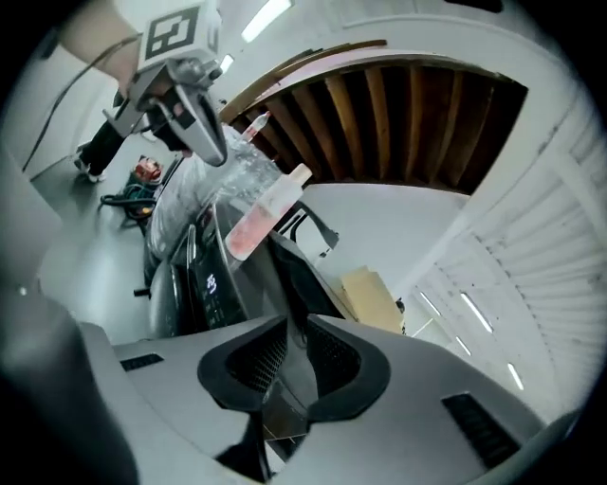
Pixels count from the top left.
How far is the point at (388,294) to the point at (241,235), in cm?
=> 141.3 centimetres
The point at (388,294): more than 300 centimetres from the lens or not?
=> no
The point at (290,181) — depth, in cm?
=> 24.6 centimetres
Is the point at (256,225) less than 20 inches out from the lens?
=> yes
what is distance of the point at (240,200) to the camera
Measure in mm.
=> 733 millimetres
